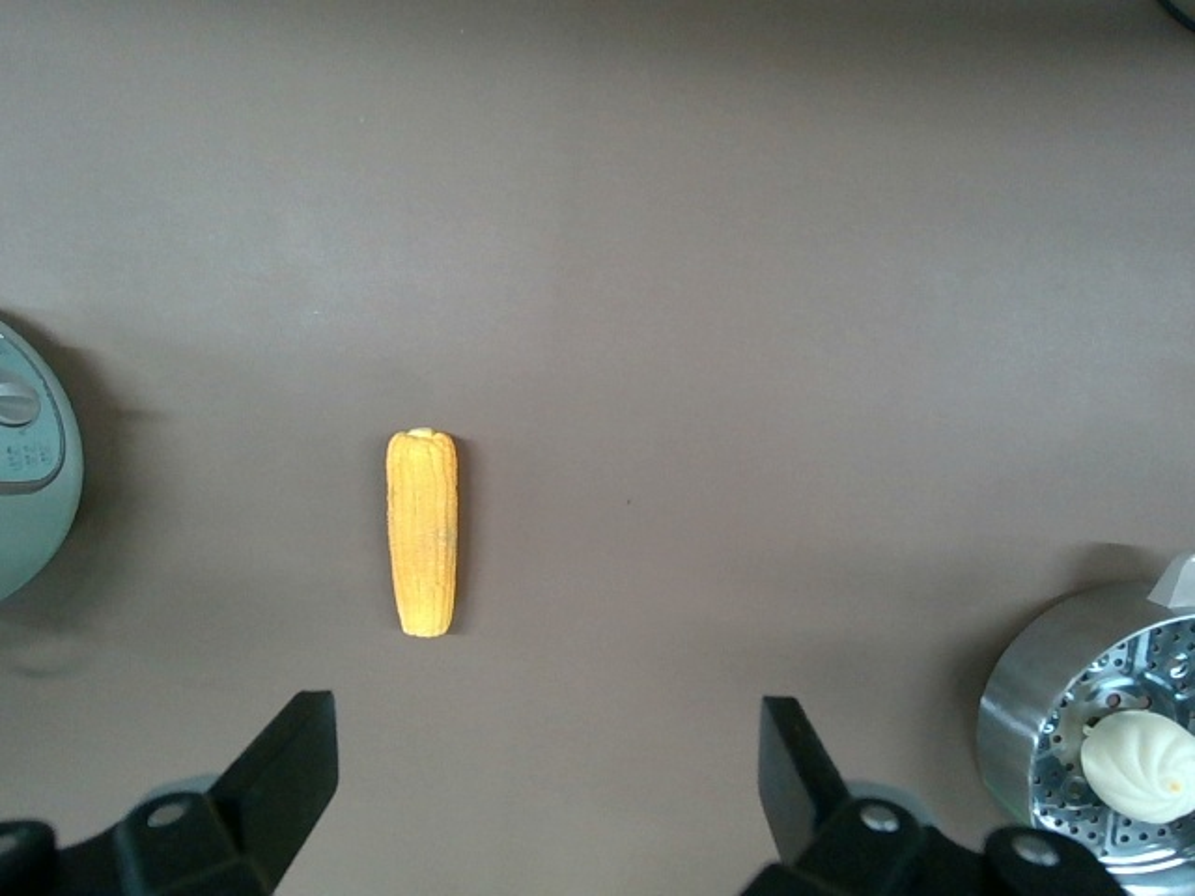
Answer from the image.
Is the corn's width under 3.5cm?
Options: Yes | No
No
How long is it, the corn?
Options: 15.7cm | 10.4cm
15.7cm
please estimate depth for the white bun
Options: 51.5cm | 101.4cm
51.5cm
